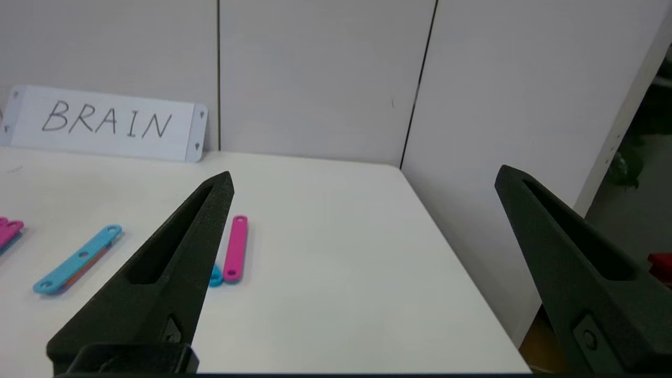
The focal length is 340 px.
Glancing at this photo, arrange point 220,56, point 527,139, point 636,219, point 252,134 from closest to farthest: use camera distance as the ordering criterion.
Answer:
point 527,139, point 220,56, point 252,134, point 636,219

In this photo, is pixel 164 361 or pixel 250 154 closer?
pixel 164 361

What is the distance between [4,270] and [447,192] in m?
0.618

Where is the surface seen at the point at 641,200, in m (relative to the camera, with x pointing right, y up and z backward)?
(0.908, -0.021, -1.020)

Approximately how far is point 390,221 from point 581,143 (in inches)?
10.73

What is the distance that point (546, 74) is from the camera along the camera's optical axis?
16.95 inches

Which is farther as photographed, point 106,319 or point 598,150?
point 598,150

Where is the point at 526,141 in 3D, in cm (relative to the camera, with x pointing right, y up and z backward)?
(25.4, 7.1, -46.3)

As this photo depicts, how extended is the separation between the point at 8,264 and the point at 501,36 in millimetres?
676

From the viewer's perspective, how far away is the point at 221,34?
622 millimetres

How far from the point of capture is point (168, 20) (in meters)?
0.603

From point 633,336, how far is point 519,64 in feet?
1.606

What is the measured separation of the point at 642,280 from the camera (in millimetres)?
76

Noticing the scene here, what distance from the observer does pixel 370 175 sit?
711 millimetres

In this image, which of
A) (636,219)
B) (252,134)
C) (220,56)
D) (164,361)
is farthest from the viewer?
(636,219)

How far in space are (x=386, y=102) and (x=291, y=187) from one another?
27.2 cm

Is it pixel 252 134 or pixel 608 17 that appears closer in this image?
pixel 608 17

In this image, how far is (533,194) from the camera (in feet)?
0.348

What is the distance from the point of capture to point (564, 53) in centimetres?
40.7

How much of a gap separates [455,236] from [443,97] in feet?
0.838

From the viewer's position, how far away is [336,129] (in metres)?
0.726

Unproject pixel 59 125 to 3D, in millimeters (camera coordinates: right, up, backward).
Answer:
(-527, 128, -638)

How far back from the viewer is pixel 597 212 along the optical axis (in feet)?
3.796
